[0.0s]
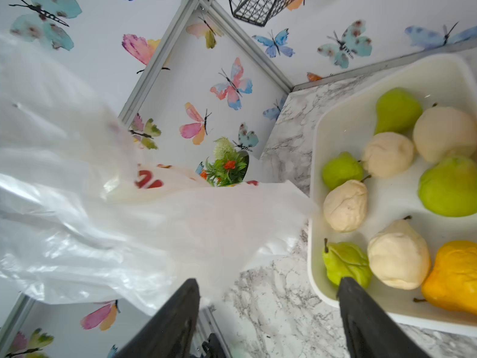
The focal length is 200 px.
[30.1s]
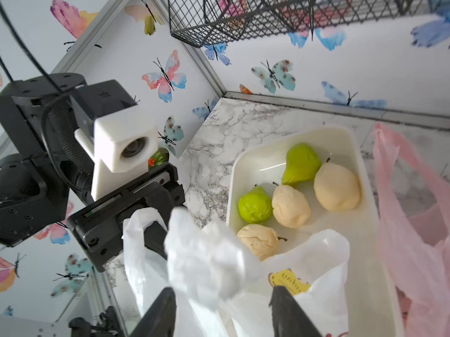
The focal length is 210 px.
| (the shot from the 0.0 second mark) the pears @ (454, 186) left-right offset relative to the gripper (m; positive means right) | 0.223 |
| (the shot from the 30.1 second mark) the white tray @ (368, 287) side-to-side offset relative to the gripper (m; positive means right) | 0.226 |
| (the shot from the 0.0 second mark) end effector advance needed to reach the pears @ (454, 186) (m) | 0.148 |
